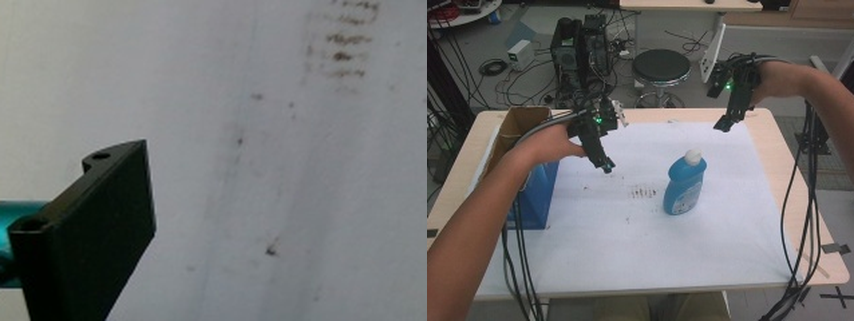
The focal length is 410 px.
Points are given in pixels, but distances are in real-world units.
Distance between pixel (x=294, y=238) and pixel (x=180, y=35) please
The estimated distance from pixel (x=180, y=35) to pixel (x=294, y=238) is 15.6 cm.
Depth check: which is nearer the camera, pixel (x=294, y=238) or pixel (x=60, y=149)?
Between pixel (x=294, y=238) and pixel (x=60, y=149), the one that comes first in depth is pixel (x=294, y=238).
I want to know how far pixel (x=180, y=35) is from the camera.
Pixel (x=180, y=35) has a depth from the camera of 28.6 cm.
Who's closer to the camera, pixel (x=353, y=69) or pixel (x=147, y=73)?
Checking pixel (x=353, y=69) against pixel (x=147, y=73), the one with less depth is pixel (x=353, y=69).
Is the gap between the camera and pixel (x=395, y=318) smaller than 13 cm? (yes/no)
No.
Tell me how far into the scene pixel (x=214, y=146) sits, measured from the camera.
The camera is separated from pixel (x=214, y=146) by 28.2 cm.
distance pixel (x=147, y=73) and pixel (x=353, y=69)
Pixel (x=147, y=73) and pixel (x=353, y=69) sit about 14.0 cm from each other.
